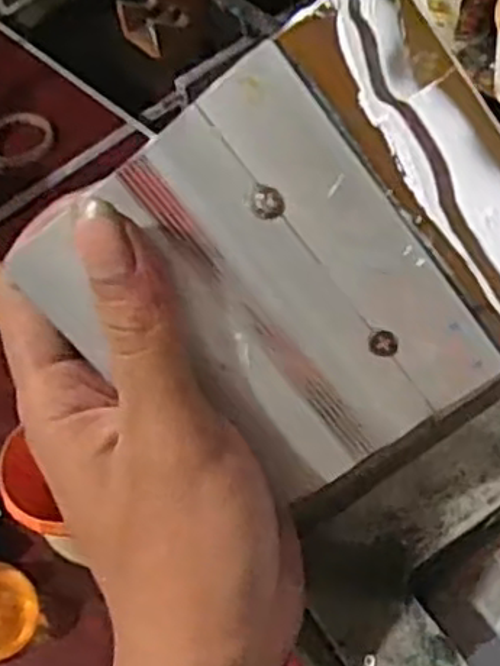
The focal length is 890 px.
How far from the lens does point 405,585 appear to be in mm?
277

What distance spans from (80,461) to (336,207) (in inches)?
3.79

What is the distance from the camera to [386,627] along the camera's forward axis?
271 millimetres

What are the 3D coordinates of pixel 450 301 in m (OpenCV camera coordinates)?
(0.053, -0.008, 0.232)

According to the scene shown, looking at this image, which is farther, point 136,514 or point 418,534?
point 418,534

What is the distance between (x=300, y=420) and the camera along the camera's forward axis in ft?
0.810

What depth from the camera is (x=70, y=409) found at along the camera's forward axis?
0.250 metres

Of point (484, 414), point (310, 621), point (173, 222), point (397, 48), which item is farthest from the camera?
point (484, 414)

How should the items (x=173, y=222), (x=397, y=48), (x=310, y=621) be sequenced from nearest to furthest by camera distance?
(x=397, y=48)
(x=173, y=222)
(x=310, y=621)

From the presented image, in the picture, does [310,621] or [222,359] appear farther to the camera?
[310,621]

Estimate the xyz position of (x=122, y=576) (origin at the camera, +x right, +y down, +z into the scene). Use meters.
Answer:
(-0.033, 0.064, 0.231)

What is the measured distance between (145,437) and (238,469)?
25 millimetres

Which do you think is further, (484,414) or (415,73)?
(484,414)

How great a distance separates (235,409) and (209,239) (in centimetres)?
4.6

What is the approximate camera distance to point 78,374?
0.824 ft

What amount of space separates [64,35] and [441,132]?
1.507m

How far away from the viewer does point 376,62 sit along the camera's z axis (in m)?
0.212

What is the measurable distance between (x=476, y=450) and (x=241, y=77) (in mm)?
153

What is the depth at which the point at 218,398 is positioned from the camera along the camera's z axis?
9.41 inches

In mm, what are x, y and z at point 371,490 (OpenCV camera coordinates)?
(41, 53, 293)

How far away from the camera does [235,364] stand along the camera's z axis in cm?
24.0

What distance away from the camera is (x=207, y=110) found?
0.718ft

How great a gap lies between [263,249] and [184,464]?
58 mm
